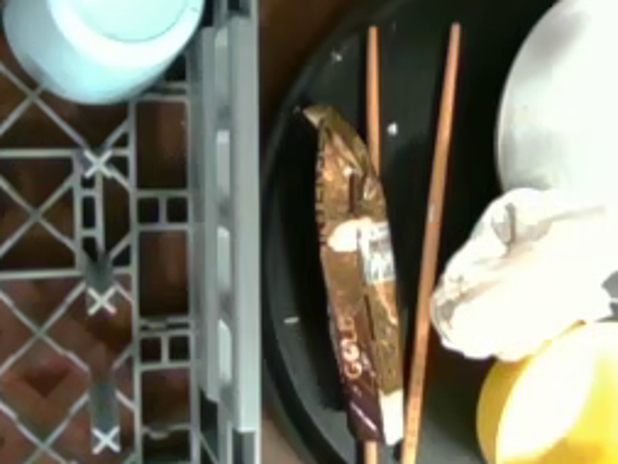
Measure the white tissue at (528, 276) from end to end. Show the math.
True size ≈ 8.5 cm
Edge pixels: (507, 356), (550, 193)
Size in pixels = √((550 - 507)² + (356 - 193)²) = 169 px
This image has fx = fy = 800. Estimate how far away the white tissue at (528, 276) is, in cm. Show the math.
Distance = focal length × true size / size in pixels = 800 × 8.5 / 169 = 40.2 cm
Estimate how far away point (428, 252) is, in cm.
42.3
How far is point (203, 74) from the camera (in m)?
0.343
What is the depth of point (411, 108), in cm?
42.0
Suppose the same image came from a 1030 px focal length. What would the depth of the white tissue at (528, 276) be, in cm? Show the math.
Distance = focal length × true size / size in pixels = 1030 × 8.5 / 169 = 51.8 cm
